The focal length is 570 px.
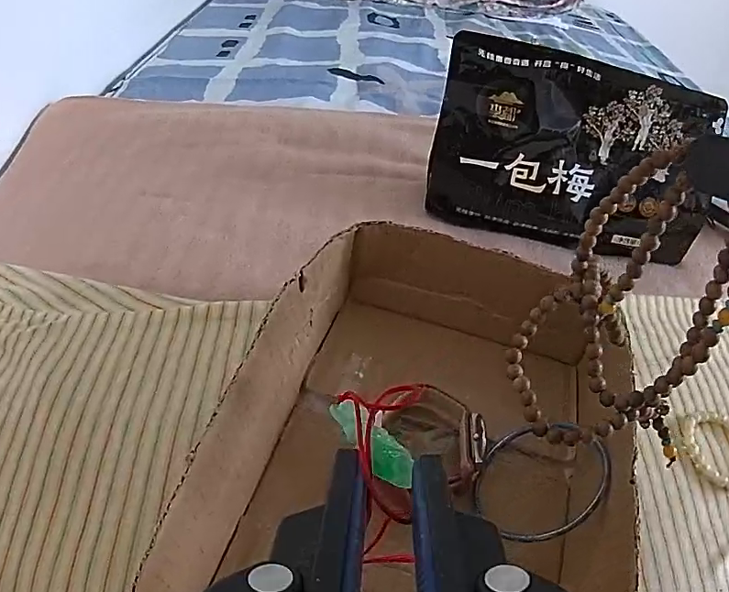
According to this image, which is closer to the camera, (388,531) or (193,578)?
(193,578)

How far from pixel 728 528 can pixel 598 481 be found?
0.361 ft

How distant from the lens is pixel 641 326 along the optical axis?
37.5 centimetres

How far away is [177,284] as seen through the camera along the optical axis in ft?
1.181

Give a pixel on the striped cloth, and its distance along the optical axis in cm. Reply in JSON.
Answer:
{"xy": [16, 436], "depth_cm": 25.5}

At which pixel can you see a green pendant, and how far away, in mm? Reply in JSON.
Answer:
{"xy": [383, 450], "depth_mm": 266}

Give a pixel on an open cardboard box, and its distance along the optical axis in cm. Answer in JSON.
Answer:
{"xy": [237, 390], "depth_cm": 23.3}

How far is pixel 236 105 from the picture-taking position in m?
0.556

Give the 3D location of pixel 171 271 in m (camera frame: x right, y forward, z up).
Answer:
(-0.131, 0.367, 0.017)

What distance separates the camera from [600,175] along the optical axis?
16.32 inches

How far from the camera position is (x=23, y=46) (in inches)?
17.33

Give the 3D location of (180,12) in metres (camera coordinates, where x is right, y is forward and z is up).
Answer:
(-0.324, 0.866, 0.499)

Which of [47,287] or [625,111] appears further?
[625,111]

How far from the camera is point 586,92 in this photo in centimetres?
38.9

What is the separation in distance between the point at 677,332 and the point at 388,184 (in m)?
0.265

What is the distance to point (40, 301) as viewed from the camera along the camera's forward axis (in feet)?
1.078

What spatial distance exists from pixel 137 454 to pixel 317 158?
12.69 inches

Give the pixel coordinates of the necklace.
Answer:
(704, 335)

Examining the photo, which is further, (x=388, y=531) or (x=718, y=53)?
(x=718, y=53)

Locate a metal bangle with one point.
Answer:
(544, 482)

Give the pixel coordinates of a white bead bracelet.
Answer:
(718, 450)

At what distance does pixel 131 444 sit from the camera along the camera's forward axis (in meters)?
0.266

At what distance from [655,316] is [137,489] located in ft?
1.200
